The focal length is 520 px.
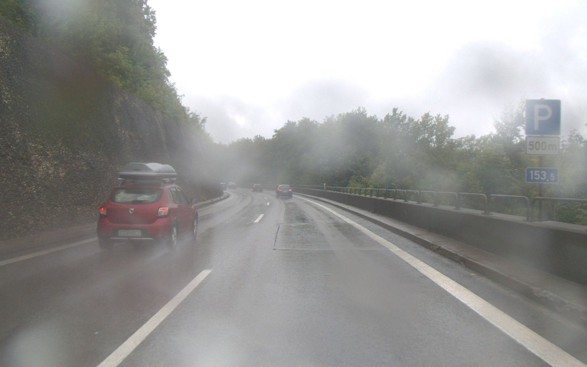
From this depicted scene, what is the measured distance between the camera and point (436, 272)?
9086 mm

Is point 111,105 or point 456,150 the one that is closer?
point 456,150

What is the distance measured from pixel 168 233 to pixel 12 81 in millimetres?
8214

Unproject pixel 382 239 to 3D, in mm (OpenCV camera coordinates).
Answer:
(2468, 1472, 14355)

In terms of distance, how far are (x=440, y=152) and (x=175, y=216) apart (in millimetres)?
6034

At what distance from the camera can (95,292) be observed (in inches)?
395

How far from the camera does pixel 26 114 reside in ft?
50.6

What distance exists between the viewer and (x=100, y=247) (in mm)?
10255

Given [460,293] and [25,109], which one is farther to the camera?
[25,109]

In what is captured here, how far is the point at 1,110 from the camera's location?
14051mm

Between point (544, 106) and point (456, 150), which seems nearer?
point (544, 106)

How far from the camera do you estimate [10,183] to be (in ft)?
44.4

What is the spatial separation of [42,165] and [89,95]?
6.74 metres

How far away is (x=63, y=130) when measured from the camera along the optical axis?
1789 centimetres

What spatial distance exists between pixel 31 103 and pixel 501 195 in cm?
1383

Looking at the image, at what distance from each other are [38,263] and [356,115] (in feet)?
217

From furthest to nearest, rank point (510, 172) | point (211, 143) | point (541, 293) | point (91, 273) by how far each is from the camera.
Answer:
point (211, 143)
point (91, 273)
point (510, 172)
point (541, 293)

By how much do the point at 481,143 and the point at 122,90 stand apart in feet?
72.6

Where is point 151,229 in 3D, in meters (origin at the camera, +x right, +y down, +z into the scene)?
(-2.86, 0.88, 10.43)

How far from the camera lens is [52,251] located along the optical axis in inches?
387

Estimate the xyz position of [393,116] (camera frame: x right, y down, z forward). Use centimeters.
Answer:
(864, -555, 4466)

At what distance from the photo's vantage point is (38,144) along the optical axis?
15.7 m

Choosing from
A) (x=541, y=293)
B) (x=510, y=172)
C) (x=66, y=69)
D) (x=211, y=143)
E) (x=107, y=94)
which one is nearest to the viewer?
(x=541, y=293)
